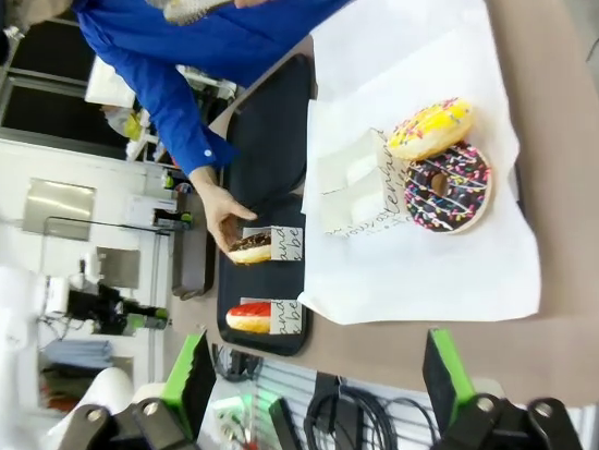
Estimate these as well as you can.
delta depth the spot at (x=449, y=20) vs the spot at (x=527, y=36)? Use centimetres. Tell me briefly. Depth difference is 6.7 centimeters.
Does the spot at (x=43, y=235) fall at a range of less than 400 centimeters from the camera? Yes.
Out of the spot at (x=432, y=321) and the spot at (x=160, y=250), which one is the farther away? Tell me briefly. The spot at (x=160, y=250) sits farther back.
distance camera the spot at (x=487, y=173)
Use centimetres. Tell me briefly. 32.8 centimeters from the camera.
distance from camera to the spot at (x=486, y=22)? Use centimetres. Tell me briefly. It's roughly 33.8 centimeters from the lens.
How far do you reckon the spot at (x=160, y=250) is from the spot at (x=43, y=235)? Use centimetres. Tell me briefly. 101.4 centimeters
